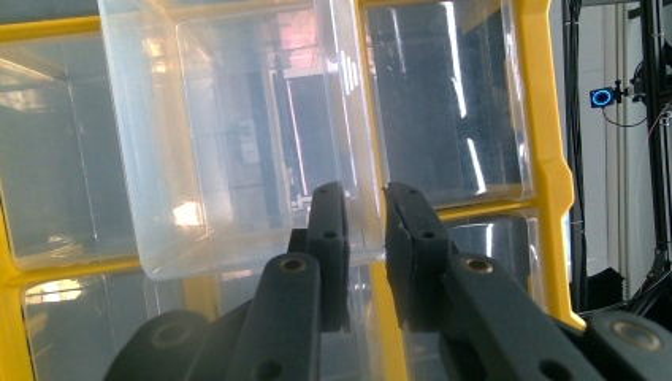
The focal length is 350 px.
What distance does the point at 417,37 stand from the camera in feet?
0.613

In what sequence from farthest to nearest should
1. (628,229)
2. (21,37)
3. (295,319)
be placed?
1. (628,229)
2. (21,37)
3. (295,319)

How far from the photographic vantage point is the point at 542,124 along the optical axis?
18.4 cm

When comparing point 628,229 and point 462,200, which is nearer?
point 462,200

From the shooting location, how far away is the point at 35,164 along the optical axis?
0.171m

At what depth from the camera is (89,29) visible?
16.7 centimetres

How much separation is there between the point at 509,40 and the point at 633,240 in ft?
6.691

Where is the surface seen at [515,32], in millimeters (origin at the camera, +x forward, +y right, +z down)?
(181, 96, -83)

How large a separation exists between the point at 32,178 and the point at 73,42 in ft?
0.233

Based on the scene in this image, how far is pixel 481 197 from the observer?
0.190m

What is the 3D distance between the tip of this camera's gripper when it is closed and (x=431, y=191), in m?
0.090

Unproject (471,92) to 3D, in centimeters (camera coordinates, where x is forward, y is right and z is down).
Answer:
(18.9, 7.5, -5.3)

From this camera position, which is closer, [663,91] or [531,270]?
[531,270]

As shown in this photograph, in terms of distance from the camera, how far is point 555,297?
7.10 inches

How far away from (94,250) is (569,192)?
0.247 meters

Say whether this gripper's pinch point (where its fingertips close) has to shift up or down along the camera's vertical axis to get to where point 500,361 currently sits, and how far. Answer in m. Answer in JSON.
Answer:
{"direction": "down", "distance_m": 0.019}

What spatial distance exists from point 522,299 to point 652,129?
5.231 ft

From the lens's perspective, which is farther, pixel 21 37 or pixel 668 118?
pixel 668 118

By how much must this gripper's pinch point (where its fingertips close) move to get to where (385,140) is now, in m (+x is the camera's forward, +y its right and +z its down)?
(0.076, 0.019, -0.033)

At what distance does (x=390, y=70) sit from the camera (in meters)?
0.187

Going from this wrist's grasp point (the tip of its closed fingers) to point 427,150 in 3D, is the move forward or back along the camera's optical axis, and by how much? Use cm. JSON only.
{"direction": "forward", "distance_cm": 7.7}

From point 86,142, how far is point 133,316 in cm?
9.2

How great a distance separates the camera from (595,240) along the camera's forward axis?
1.745 metres

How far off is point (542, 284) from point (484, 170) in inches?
2.71

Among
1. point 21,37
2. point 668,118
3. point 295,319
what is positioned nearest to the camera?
point 295,319

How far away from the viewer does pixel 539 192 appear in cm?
18.1

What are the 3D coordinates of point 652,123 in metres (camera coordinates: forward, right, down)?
(1.207, 1.118, -0.235)
